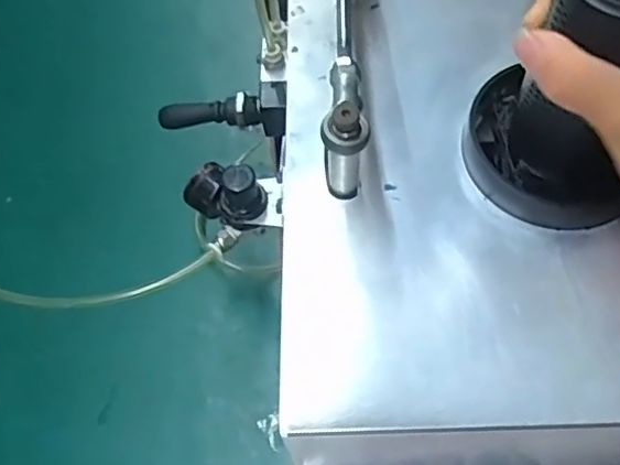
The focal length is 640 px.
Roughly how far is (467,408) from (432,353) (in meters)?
0.030

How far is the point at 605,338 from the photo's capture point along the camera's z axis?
30.1cm

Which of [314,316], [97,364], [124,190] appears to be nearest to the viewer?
[314,316]

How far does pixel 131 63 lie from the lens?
0.667 meters

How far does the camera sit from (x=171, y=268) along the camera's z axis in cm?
46.1

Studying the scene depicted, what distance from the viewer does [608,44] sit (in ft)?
0.828

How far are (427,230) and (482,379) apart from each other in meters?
0.082

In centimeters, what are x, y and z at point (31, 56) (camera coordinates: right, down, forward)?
(-29.2, -18.4, 67.7)

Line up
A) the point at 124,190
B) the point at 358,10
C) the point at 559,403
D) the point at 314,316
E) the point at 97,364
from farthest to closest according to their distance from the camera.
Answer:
the point at 124,190
the point at 97,364
the point at 358,10
the point at 314,316
the point at 559,403

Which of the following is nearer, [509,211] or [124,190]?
[509,211]

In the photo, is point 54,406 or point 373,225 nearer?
point 373,225

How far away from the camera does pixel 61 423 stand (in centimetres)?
44.0

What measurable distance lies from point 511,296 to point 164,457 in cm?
26.2

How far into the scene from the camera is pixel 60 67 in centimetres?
67.4

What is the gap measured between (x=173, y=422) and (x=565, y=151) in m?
0.312

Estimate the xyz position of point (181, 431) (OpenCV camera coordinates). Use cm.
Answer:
(-8.9, 13.8, 44.6)

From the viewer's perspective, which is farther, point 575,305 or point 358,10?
point 358,10

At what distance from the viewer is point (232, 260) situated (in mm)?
481

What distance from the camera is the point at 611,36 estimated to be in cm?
25.1

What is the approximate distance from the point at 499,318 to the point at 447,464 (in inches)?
6.43

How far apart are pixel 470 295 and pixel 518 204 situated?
58mm

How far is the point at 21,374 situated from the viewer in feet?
1.471

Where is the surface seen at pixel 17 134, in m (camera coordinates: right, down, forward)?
(-0.276, -0.092, 0.610)
